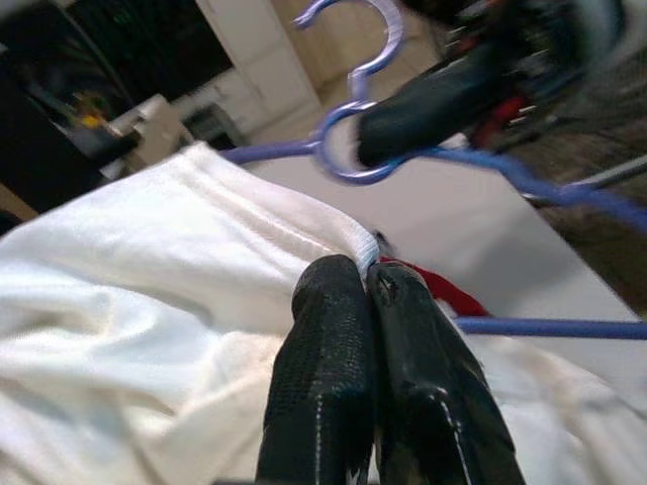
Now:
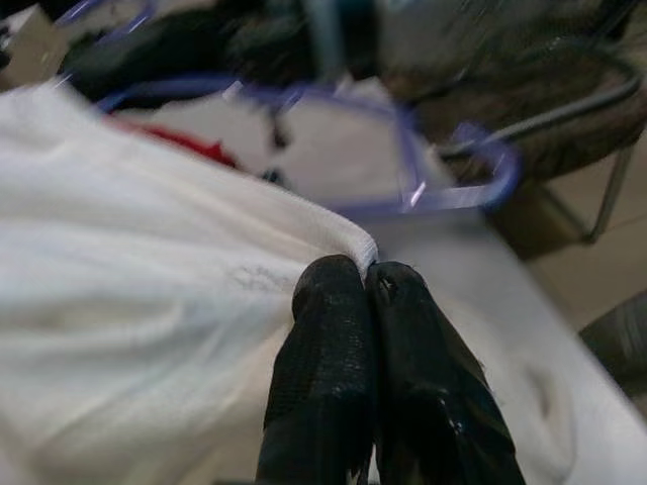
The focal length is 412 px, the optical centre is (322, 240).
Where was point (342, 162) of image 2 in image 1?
[440, 227]
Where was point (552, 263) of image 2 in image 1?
out of view
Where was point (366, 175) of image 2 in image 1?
[466, 240]
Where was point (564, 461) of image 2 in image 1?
out of view
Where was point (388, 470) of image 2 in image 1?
on the gripper
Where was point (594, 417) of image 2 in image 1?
out of view
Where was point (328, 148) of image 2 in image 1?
[426, 214]
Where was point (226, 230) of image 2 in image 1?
hidden
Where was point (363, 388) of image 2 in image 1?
on the gripper
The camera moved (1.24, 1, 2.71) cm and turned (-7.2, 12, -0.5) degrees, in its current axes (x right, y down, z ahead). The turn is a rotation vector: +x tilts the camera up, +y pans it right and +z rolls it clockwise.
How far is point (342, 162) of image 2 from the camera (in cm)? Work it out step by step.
Same point in image 1: (440, 227)
Lens distortion: small
With the camera's turn undone = (440, 227) rotated by (7.2, -12, 0.5) degrees = (352, 177)
Disparity in y = 177 - 162 = 15 px
Pixels from centre = 177 - 240 = -63 px
Depth = (focal length * move down - pixels from centre * move ahead) / disparity = (412 * 1 - (-63) * 2.71) / 15 = (412 - (-170.73)) / 15 = 582.73 / 15 = 38.8 cm
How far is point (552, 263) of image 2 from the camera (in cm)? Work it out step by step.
Same point in image 1: out of view, so can't triangulate
Estimated depth ~ 89.3 cm
